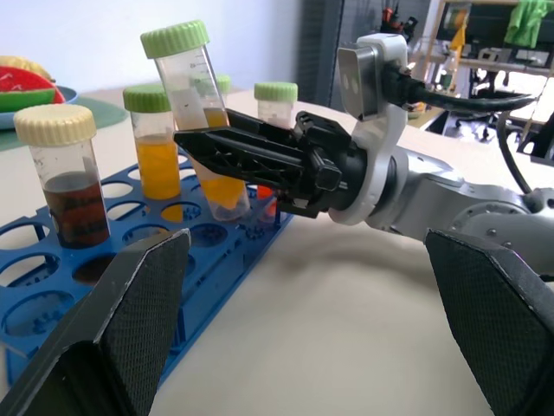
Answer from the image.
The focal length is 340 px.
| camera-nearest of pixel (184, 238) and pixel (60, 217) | pixel (184, 238) |
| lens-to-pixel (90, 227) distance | 19.1 centimetres |
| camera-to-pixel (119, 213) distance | 25.9 centimetres |
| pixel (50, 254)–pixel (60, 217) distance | 2.3 centimetres |
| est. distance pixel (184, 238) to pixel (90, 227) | 12.5 centimetres |
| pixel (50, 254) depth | 18.7 centimetres |
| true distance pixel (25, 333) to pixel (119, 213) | 11.9 centimetres |
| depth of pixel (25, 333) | 15.3 centimetres |
